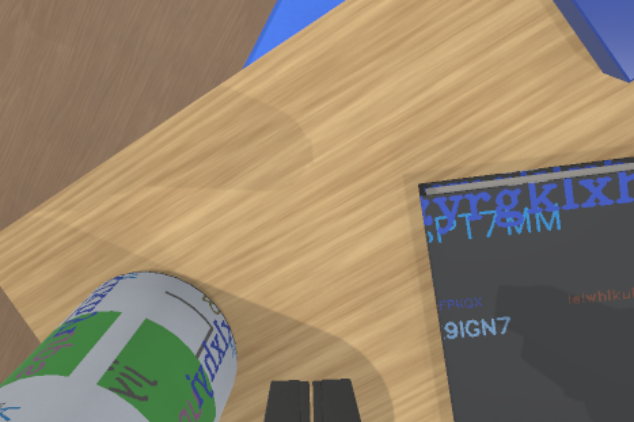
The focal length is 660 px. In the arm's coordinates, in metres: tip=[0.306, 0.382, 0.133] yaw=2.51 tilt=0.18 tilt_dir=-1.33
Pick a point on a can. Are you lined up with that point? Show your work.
Can: pixel (120, 369)
Spot straight below the gripper: (345, 231)
Offset right in the picture ≈ -0.068 m
Offset up in the picture ≈ -0.022 m
Picture right, in the arm's axes = (cos(yaw), sin(yaw)) = (cos(2.51), sin(2.51)) = (-0.807, 0.590)
Picture up, in the arm's axes = (-sin(yaw), cos(yaw)) = (-0.590, -0.807)
Move = offset right * picture right + offset up * picture up = -0.068 * (-0.807, 0.590) + (-0.022) * (-0.590, -0.807) = (0.068, -0.022) m
Goal = tip + move = (0.306, 0.382) + (0.068, -0.022) = (0.374, 0.360) m
Distance to move = sqrt(0.068^2 + (-0.022)^2) = 0.071 m
Lined up (within 0.02 m)? 0.071 >= 0.02, so no
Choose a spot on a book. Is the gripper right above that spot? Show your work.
Book: pixel (581, 299)
Spot straight below the gripper: (345, 231)
Offset right in the picture ≈ 0.086 m
Offset up in the picture ≈ -0.019 m
Picture right, in the arm's axes = (cos(yaw), sin(yaw)) = (cos(2.51), sin(2.51)) = (-0.807, 0.590)
Picture up, in the arm's axes = (-sin(yaw), cos(yaw)) = (-0.590, -0.807)
Move = offset right * picture right + offset up * picture up = 0.086 * (-0.807, 0.590) + (-0.019) * (-0.590, -0.807) = (-0.058, 0.066) m
Goal = tip + move = (0.306, 0.382) + (-0.058, 0.066) = (0.248, 0.448) m
Distance to move = sqrt((-0.058)^2 + 0.066^2) = 0.088 m
Lined up (within 0.02 m)? 0.088 >= 0.02, so no
